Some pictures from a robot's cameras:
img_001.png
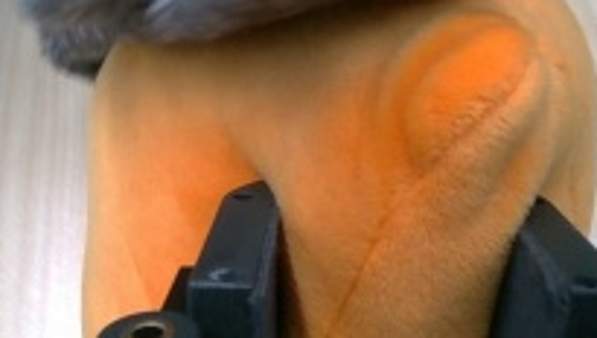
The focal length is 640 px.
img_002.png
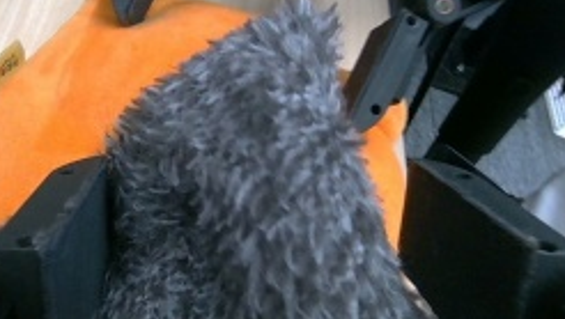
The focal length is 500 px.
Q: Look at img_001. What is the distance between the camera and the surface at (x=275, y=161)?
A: 9 centimeters.
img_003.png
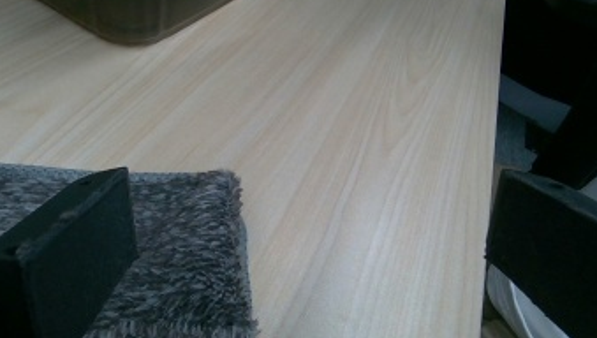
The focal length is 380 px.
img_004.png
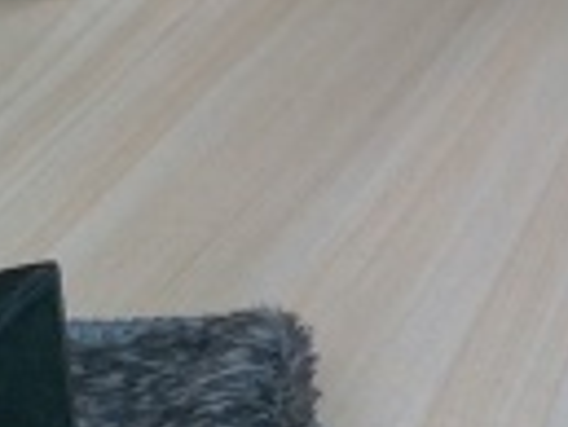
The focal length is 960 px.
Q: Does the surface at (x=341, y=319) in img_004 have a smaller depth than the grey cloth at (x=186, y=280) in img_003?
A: No.
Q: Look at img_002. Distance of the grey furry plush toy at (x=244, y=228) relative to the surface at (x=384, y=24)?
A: 9 centimeters.
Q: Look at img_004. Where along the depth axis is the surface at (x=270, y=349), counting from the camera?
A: 16 centimeters.
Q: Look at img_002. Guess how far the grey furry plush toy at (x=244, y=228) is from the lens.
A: 8 centimeters.
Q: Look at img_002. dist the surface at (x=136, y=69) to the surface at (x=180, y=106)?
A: 5 centimeters.
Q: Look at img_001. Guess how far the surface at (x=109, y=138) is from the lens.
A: 11 centimeters.
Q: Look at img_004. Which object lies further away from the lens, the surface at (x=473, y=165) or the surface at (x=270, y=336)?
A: The surface at (x=473, y=165).
